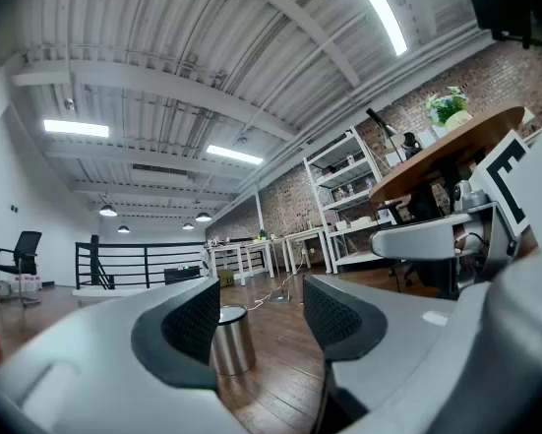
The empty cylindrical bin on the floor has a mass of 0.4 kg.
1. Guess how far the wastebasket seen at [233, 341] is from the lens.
Close to 50 cm.
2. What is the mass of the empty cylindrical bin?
0.4 kg
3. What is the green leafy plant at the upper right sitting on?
A round wooden tabletop
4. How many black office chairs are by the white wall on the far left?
There is one black office chair there.
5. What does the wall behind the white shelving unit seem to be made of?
Brick
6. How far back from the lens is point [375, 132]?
207 cm from the camera.
